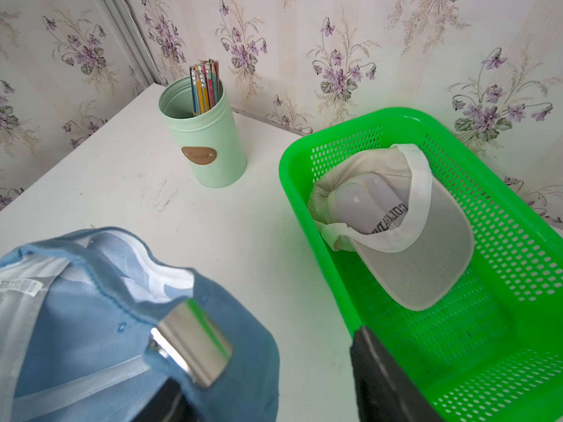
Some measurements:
Relative to my fingers, the beige cap located at <400, 226> is on my right.
The approach depth from the fingertips to the green basket located at <312, 140> is about 13.1 in.
The mint pencil cup located at <204, 143> is located 13.7 in from the end effector's fingertips.
Counting only the direction the gripper points, the beige cap located at <400, 226> is ahead of the jaw tips by 10.1 in.
Relative to the end effector, the green basket located at <312, 140> falls on the right.
